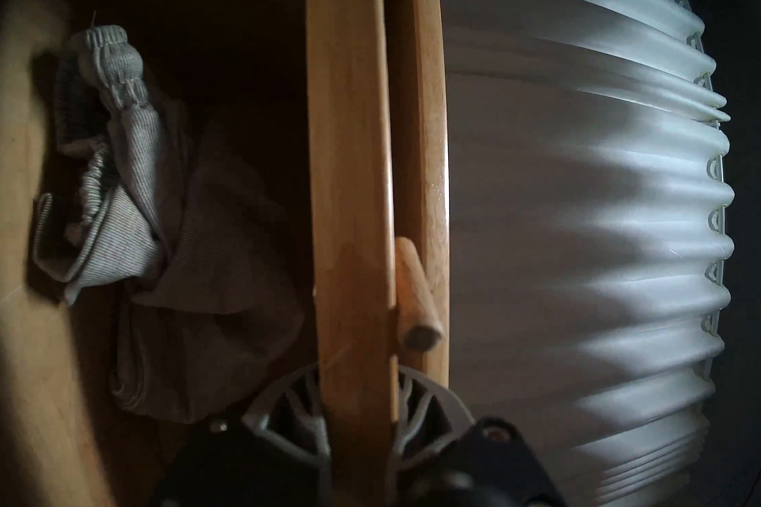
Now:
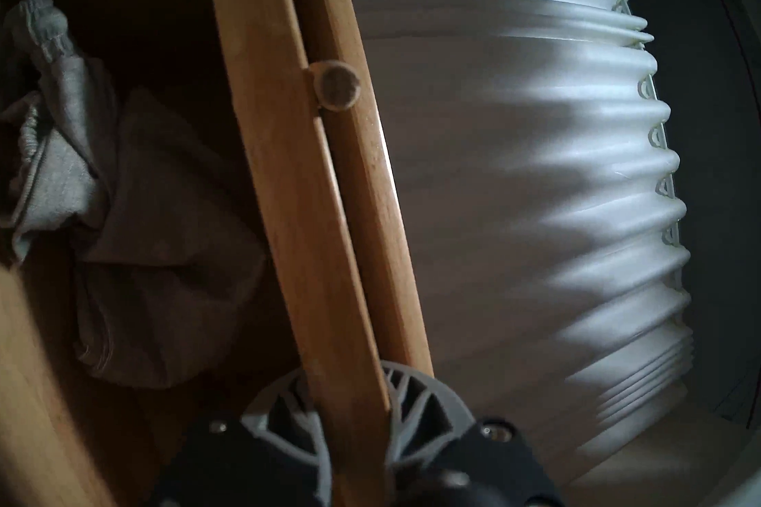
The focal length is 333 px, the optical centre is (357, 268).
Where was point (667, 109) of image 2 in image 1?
[731, 193]
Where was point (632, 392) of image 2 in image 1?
[637, 473]
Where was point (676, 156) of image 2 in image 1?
[731, 244]
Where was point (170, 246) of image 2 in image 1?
[218, 303]
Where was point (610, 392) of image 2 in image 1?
[616, 470]
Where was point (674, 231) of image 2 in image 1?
[714, 319]
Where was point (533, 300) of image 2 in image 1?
[559, 364]
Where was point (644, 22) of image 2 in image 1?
[723, 101]
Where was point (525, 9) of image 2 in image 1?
[609, 67]
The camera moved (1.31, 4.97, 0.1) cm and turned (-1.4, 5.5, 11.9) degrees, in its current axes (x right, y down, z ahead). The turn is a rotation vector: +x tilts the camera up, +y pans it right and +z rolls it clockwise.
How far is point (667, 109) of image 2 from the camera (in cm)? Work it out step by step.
In image 1: (731, 193)
Lens distortion: too large to triangulate
Depth: about 123.5 cm
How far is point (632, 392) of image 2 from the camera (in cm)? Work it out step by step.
In image 1: (637, 473)
Lens distortion: too large to triangulate
Depth: about 134.1 cm
